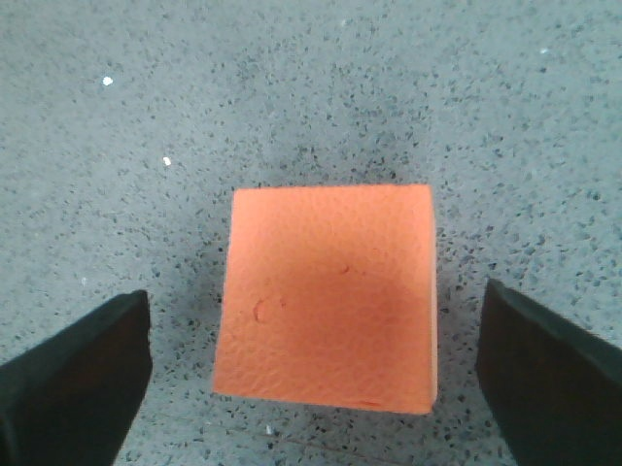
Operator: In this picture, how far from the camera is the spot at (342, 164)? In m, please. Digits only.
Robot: 0.207
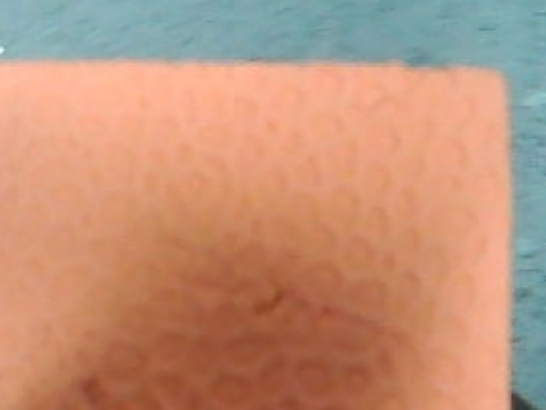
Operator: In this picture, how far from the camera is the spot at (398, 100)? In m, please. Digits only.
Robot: 0.100
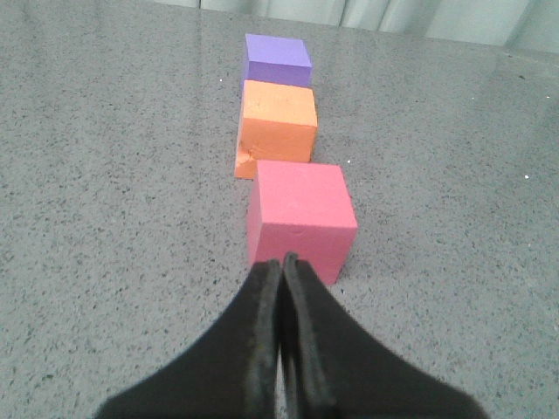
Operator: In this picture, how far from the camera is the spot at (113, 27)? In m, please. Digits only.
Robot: 0.536
